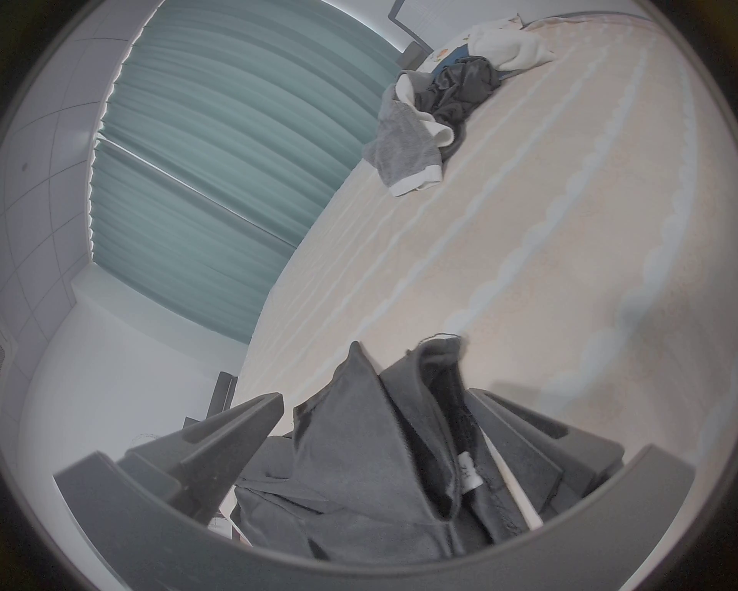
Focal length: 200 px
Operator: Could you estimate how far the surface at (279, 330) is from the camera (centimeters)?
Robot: 57.3 centimeters.
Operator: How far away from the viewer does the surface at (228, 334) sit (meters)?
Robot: 2.223 meters.
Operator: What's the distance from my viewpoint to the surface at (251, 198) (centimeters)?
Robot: 134.8 centimeters.
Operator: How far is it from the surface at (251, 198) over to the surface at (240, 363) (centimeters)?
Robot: 197.8 centimeters.
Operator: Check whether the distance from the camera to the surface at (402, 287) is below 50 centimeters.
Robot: Yes.
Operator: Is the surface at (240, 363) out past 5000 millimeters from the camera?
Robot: No.
